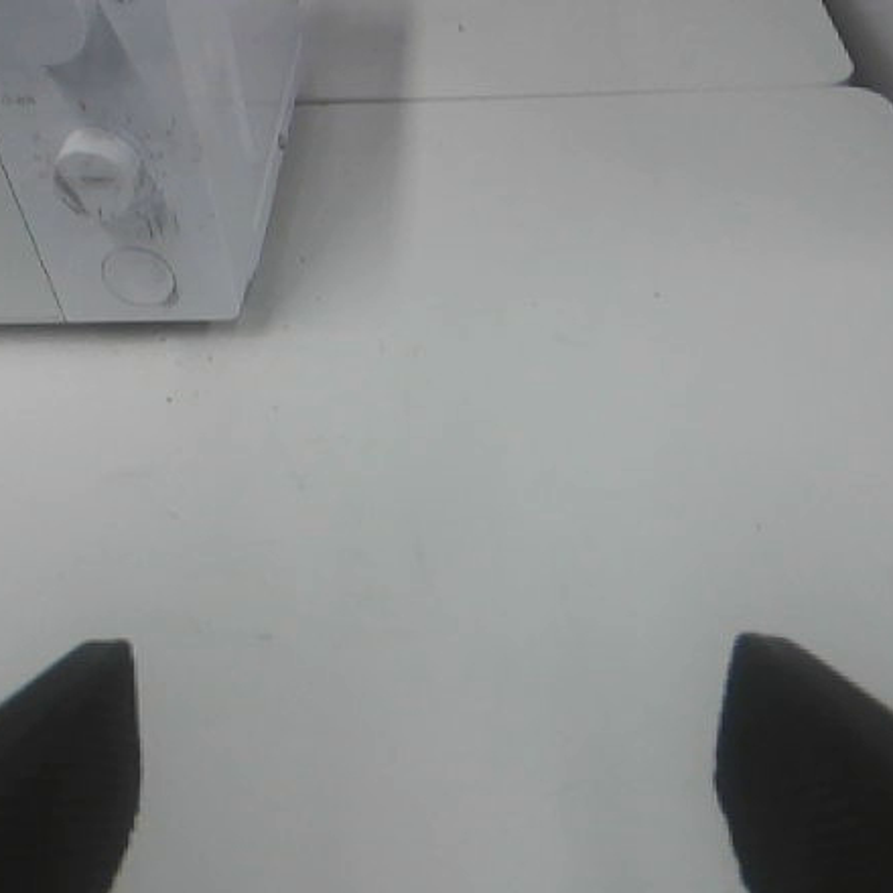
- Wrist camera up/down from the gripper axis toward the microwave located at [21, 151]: up
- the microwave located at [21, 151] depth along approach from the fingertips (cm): 38.5
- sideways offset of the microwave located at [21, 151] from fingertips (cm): 17.6 left
